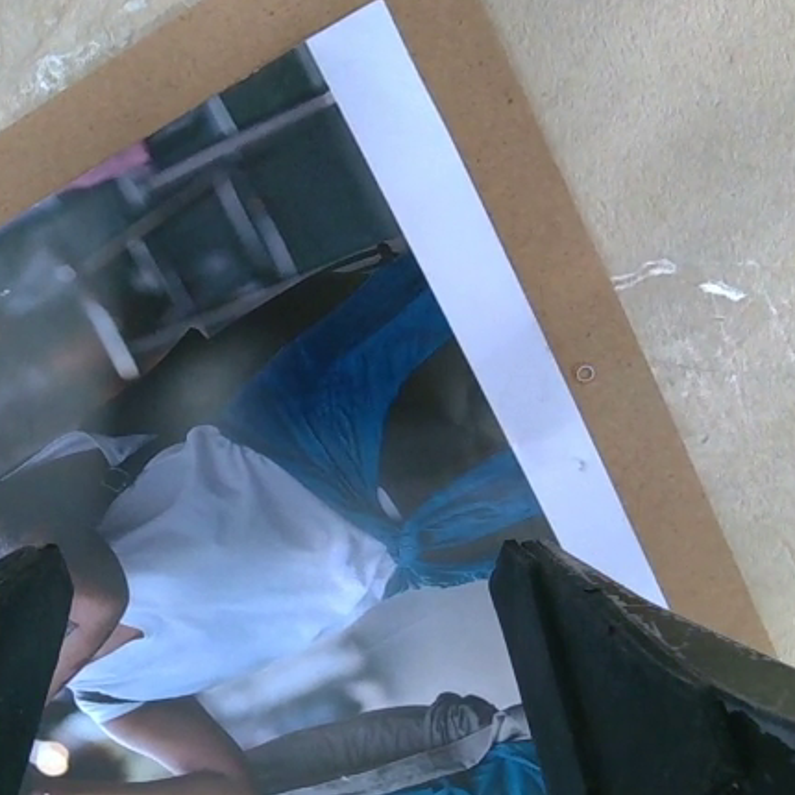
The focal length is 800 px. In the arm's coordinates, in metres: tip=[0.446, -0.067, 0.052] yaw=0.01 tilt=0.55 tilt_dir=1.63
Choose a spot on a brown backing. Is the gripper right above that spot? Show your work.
Brown backing: pixel (232, 15)
Spot straight below the gripper: (296, 498)
Gap right in the image ≈ -0.012 m
Gap up in the image ≈ 0.097 m
Image right, in the arm's axes = (cos(yaw), sin(yaw)) = (cos(0.01), sin(0.01)) = (1.000, 0.010)
Image up, in the arm's axes = (-sin(yaw), cos(yaw)) = (-0.010, 1.000)
Move = gap right * image right + gap up * image up = -0.012 * (1.000, 0.010) + 0.097 * (-0.010, 1.000) = (-0.013, 0.097) m
Target = tip + move = (0.446, -0.067) + (-0.013, 0.097) = (0.433, 0.030) m
Distance to move = sqrt((-0.013)^2 + 0.097^2) = 0.098 m
Lined up (within 0.02 m)? 0.098 >= 0.02, so no
